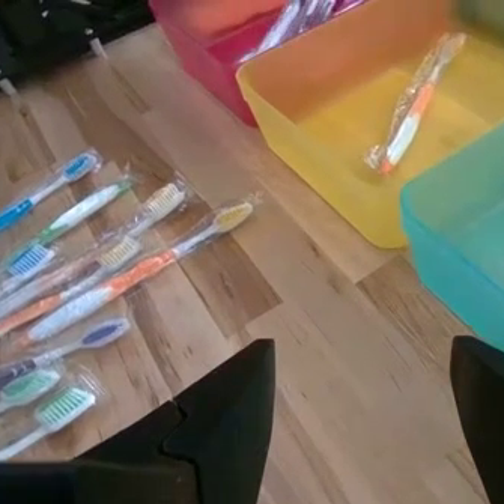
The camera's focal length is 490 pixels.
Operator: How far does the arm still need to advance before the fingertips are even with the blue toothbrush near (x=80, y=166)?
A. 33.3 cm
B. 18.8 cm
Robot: A
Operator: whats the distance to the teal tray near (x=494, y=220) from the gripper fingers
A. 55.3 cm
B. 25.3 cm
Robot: B
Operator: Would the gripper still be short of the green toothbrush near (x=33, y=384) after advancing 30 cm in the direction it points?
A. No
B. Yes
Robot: A
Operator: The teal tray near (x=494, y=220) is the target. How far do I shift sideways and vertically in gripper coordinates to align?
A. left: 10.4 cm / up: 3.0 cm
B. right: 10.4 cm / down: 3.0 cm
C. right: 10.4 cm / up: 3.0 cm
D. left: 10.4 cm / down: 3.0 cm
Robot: B
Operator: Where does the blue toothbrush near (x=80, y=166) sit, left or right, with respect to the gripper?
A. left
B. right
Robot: A
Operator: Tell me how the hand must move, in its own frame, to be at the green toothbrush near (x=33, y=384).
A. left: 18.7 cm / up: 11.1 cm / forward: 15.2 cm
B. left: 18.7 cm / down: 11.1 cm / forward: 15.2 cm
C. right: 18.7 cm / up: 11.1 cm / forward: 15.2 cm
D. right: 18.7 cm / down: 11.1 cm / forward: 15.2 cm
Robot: B
